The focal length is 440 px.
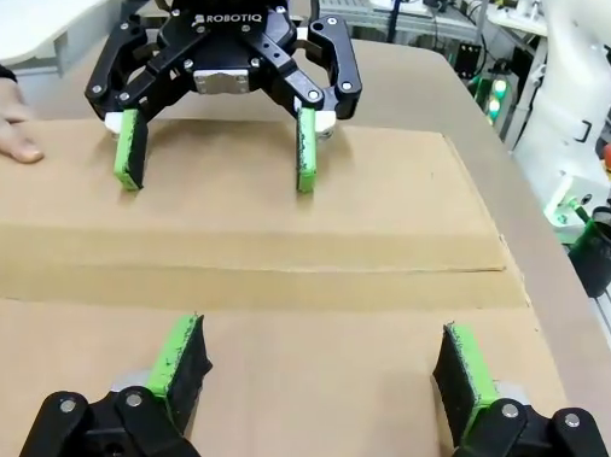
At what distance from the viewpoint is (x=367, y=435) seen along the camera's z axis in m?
0.126

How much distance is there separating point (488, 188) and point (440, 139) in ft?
0.574

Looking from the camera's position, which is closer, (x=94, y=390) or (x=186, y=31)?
(x=94, y=390)

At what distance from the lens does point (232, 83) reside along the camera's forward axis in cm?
22.0

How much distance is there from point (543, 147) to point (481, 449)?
567 millimetres

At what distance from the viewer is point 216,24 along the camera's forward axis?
0.729 feet

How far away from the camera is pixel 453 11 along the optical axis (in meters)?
1.531

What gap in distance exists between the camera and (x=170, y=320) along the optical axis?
0.156 metres

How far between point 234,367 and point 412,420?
0.062 m

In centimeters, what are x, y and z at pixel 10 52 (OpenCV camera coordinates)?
(-54.5, -32.6, 63.2)

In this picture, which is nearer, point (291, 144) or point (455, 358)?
point (455, 358)

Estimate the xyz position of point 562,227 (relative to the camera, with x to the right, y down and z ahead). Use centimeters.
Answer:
(38.1, -0.1, 57.3)

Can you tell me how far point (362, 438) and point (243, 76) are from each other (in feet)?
0.583

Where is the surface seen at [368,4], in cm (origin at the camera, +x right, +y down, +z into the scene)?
(23.7, -83.0, 146.4)

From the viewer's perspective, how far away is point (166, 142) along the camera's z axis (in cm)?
24.5

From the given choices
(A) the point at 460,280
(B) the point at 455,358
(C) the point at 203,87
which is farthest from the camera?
(C) the point at 203,87

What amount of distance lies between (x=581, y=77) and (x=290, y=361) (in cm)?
54.7

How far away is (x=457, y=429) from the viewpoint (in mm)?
111

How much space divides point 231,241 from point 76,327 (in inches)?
2.98

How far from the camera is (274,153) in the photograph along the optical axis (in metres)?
0.243

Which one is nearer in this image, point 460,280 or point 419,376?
point 419,376

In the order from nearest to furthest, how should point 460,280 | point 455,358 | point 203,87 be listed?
point 455,358 < point 460,280 < point 203,87

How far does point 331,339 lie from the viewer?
154mm
